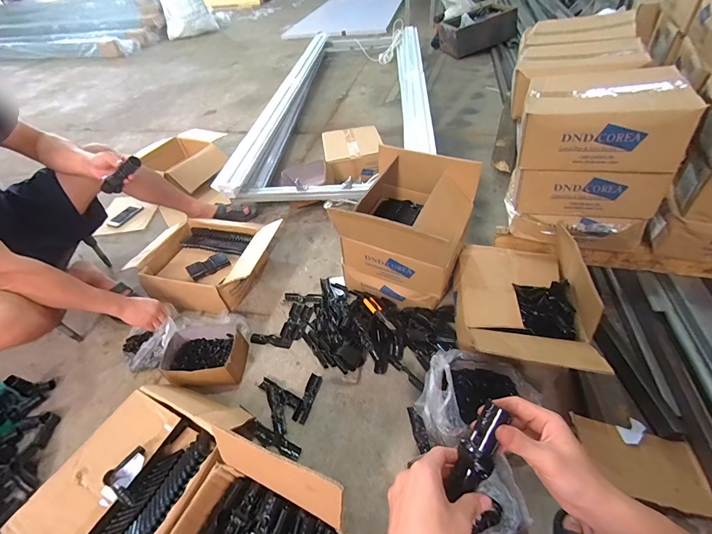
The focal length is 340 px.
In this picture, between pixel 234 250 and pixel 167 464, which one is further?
pixel 234 250

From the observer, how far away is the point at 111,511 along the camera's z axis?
2.224ft

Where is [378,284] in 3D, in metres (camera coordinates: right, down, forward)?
(0.067, 0.054, 1.018)

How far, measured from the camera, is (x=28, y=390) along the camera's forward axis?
93.9 cm

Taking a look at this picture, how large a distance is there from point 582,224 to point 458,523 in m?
0.83

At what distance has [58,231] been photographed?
1112mm

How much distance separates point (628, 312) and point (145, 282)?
145.8 centimetres

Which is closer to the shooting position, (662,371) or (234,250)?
(662,371)

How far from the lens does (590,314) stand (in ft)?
2.54

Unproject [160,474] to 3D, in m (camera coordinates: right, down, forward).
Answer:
(-0.425, 0.449, 0.729)

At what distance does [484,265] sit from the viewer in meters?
0.99

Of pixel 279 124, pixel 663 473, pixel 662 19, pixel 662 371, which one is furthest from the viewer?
pixel 279 124

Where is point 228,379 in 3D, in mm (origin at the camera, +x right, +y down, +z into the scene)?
(-336, 296, 881)

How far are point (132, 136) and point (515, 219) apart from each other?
7.388ft

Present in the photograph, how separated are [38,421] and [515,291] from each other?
132.3cm

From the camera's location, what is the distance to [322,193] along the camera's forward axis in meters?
1.30

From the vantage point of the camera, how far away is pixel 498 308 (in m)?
0.87

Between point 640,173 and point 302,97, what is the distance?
1869mm

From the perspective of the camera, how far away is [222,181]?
4.339 feet

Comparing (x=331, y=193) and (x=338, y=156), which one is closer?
(x=331, y=193)

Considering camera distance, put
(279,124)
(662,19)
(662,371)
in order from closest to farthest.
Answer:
(662,371), (662,19), (279,124)

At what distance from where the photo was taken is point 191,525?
0.64 m

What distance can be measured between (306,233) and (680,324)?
1.21 m
